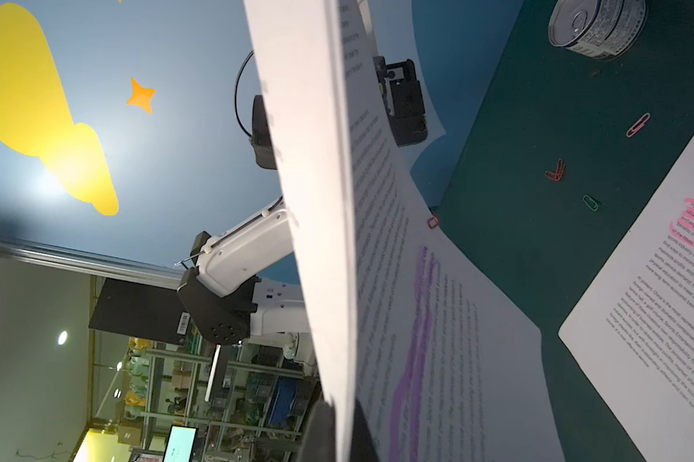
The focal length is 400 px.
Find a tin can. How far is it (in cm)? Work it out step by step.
Location: (597, 20)
Edge pixels: (557, 2), (637, 35)
Size in pixels = sqrt((637 - 557)^2 + (35 - 2)^2) = 87 px
Physical size ≈ 9.4 cm
Distance from the camera = focal length * physical size / size in pixels = 400 * 9.4 / 87 = 43.2 cm
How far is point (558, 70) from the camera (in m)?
0.562
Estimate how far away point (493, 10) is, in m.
0.715
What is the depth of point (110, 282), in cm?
103.3
